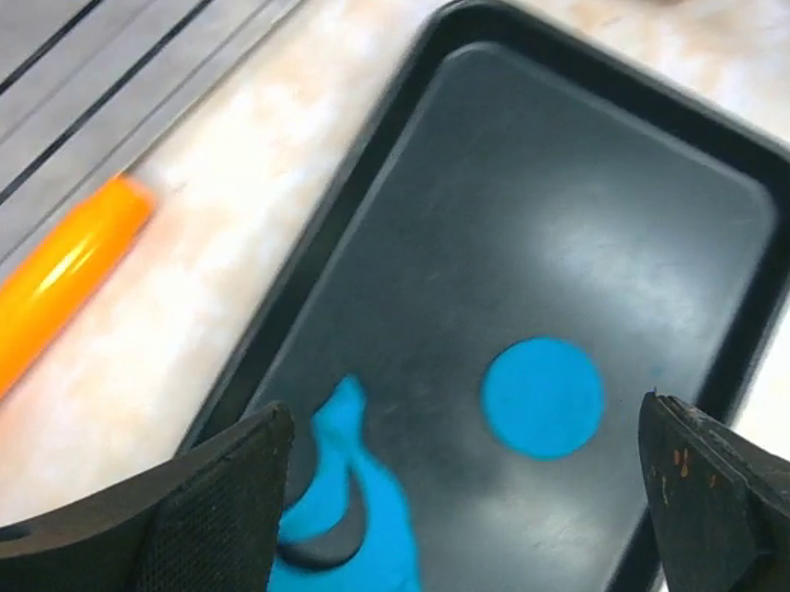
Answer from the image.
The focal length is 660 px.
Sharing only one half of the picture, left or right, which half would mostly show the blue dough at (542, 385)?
right
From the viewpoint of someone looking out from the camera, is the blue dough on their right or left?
right
